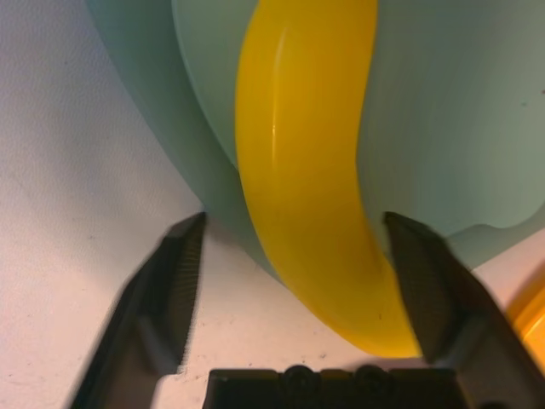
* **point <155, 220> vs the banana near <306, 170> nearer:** The banana near <306, 170>
